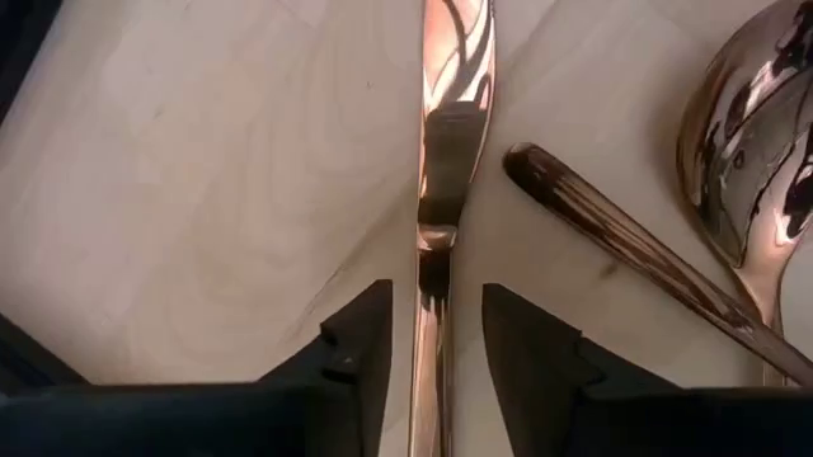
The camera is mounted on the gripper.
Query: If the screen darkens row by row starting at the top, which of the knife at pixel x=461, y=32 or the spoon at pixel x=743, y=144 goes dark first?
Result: the knife
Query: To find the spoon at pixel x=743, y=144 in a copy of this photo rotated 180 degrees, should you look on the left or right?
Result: left
